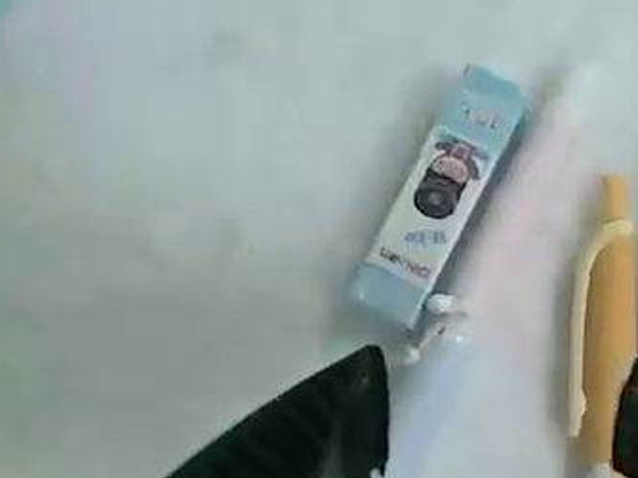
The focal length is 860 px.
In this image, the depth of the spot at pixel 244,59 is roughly 21.2 centimetres.
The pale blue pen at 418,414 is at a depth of 18.7 centimetres.
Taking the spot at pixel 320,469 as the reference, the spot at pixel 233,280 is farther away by 10.1 centimetres.
